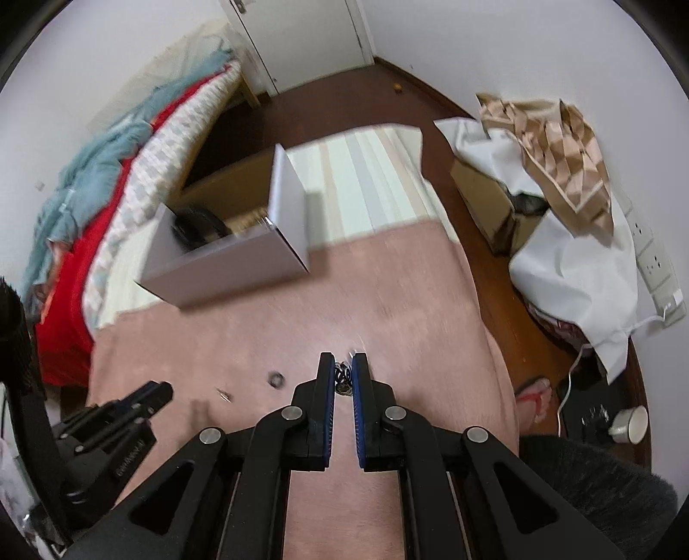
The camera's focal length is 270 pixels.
**Question:** For my depth test, please say which of point (358, 341) and point (546, 310) is the farther object.
**Answer:** point (546, 310)

**Question:** What's the z-distance of point (251, 258) from the camera? No need to be exact. Don't use digits.
**Answer:** two hundred nineteen millimetres

**Question:** What's the distance between point (424, 365) and point (358, 341)? No need to be exact. Don't use digits.
**Answer:** fifty-five millimetres

**Question:** Estimate the real-world distance between point (251, 258) and point (338, 411). No need to be exact. Don't use digits.
**Answer:** one hundred forty-five millimetres

